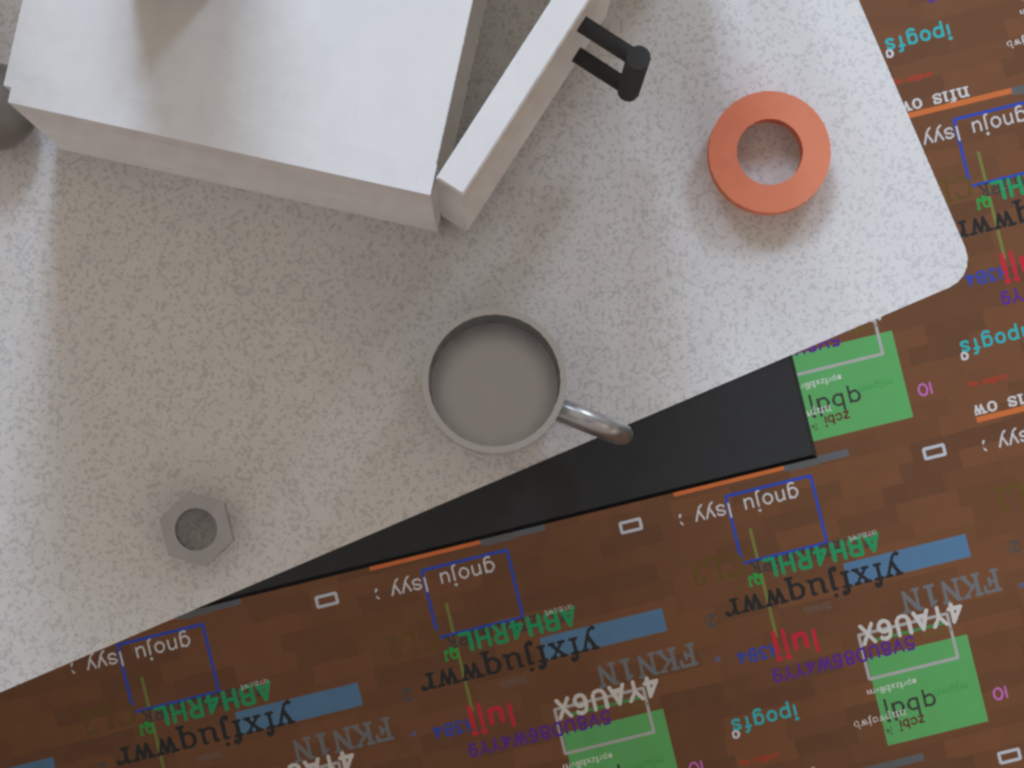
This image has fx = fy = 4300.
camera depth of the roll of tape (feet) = 6.8
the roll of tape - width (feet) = 0.2
